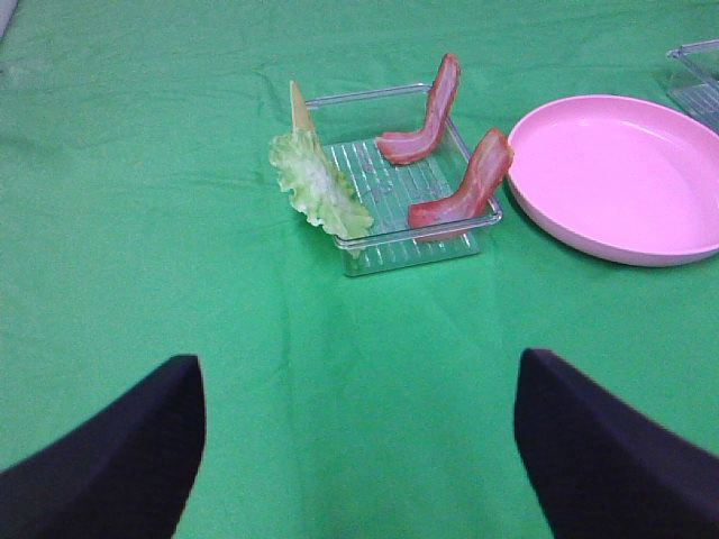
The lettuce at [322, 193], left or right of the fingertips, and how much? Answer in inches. Left by 0.9 in
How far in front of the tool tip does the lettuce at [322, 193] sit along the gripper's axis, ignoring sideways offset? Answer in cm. About 31.6 cm
